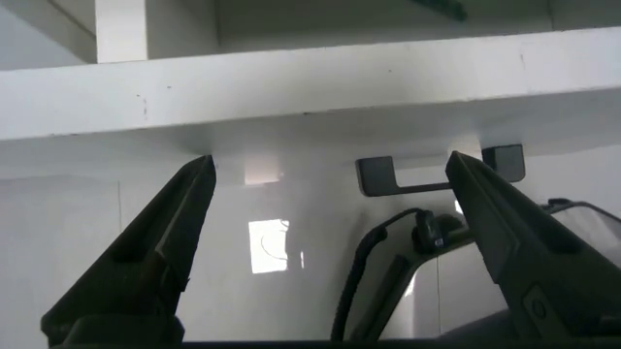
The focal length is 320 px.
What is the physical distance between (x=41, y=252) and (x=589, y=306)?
783mm

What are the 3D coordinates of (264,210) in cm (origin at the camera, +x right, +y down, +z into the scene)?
(-8.6, 5.9, 61.0)

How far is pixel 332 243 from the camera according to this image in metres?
0.612

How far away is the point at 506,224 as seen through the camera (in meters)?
0.091

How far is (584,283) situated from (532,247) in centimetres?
1.3

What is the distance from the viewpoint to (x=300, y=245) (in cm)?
60.6

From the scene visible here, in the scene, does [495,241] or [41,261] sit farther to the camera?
[41,261]

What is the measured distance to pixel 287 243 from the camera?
0.608 m

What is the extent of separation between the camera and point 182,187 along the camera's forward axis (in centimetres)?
10.6

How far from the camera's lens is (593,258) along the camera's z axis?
76mm

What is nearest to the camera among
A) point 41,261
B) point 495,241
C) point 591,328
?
point 591,328

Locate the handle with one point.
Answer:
(438, 174)

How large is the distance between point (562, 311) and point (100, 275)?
0.108 metres

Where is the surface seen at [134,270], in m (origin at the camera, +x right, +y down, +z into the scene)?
(-0.043, 0.022, 0.076)

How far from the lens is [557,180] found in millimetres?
624

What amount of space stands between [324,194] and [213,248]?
23.7cm

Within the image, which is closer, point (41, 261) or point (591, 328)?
point (591, 328)

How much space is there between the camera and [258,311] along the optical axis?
592 millimetres
